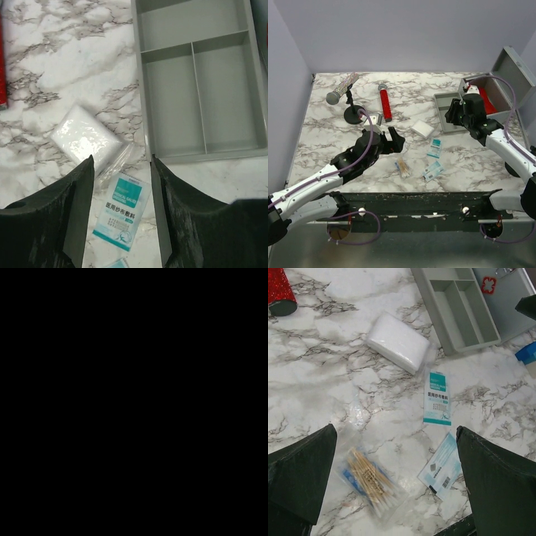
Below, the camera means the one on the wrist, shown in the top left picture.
What gripper opening do I need for the teal packet at x=125, y=210 (cm)? Roughly is fine.
5 cm.

How long is the teal packet at x=125, y=210 in reality (cm)? Roughly is fine.
10 cm.

